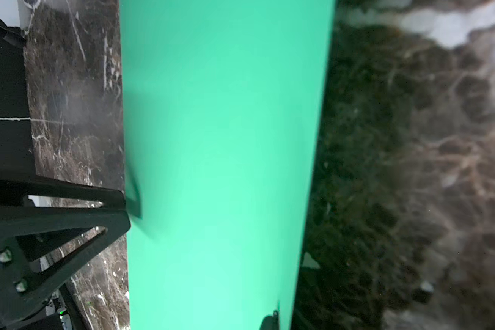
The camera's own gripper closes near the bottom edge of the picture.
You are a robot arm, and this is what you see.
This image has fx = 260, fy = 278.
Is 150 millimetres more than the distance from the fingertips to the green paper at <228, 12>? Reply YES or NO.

YES

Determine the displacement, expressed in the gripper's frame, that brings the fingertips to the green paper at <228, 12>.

left 19 millimetres, up 98 millimetres and forward 57 millimetres

